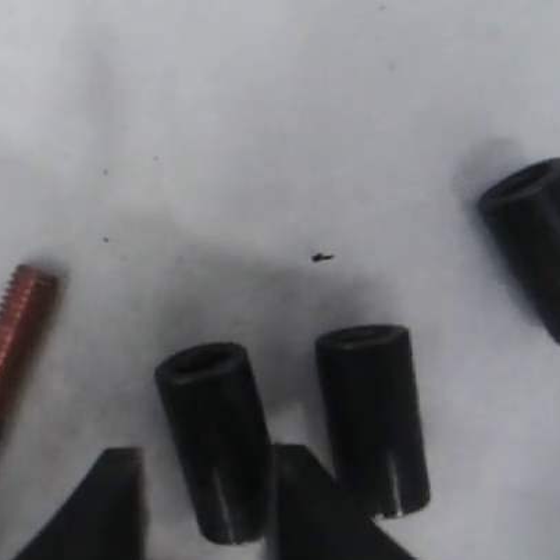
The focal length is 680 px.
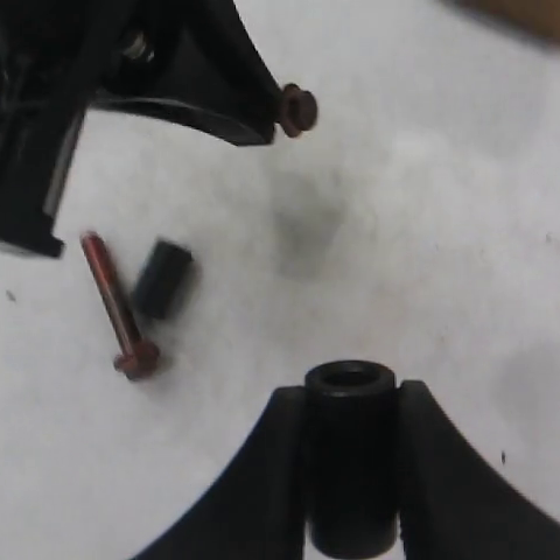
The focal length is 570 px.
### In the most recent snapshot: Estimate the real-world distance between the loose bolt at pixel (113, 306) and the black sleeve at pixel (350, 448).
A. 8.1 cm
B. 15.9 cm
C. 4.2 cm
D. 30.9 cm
B

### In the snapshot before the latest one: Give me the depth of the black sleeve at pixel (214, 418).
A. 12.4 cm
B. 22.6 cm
A

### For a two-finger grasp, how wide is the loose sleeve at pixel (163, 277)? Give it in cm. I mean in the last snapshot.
1.8 cm.

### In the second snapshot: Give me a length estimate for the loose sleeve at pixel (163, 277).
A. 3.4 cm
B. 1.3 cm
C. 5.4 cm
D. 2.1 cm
A

